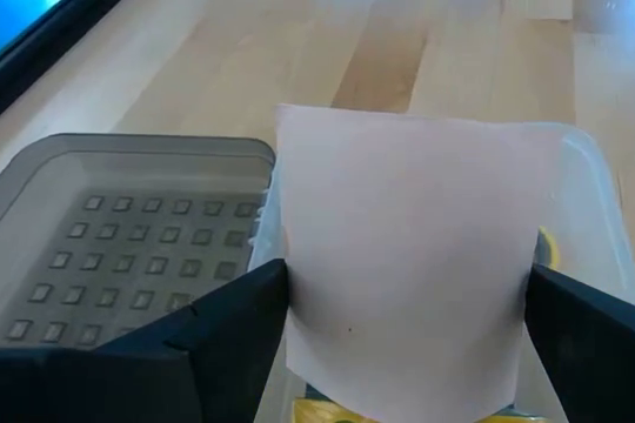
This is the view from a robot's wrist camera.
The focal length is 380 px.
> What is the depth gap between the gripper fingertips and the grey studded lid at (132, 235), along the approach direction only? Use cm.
To be level with the grey studded lid at (132, 235), the gripper must still advance 8.2 centimetres.
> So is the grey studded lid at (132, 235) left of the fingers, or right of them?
In the photo, the grey studded lid at (132, 235) is found to the left of the gripper.
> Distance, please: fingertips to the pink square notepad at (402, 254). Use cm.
From the fingertips, the distance to the pink square notepad at (402, 254) comes to 2.4 centimetres.
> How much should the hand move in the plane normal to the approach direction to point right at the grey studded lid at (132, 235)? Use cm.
In the tool frame, pointing the fingers straight at the grey studded lid at (132, 235) calls for a shift of 13.3 centimetres to the left and 2.1 centimetres down.
